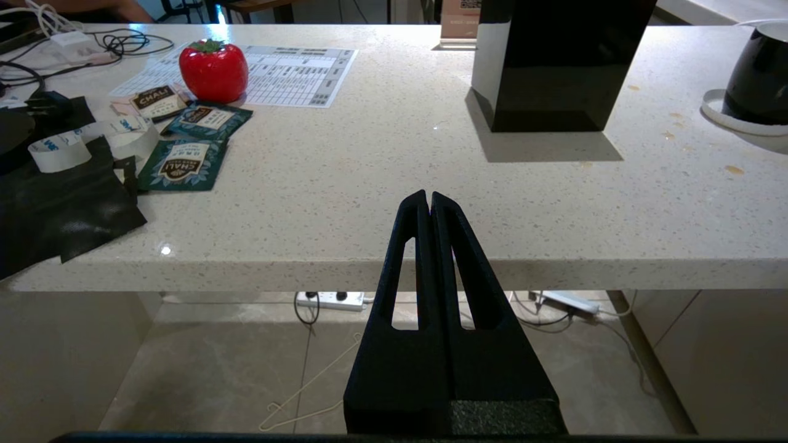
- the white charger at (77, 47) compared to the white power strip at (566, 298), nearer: the white charger
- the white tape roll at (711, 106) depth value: 0.498 m
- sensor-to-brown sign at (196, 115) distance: 0.462 m
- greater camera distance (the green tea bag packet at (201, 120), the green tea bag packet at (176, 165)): the green tea bag packet at (201, 120)
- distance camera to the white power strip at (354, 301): 1.305 m
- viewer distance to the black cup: 0.441 m
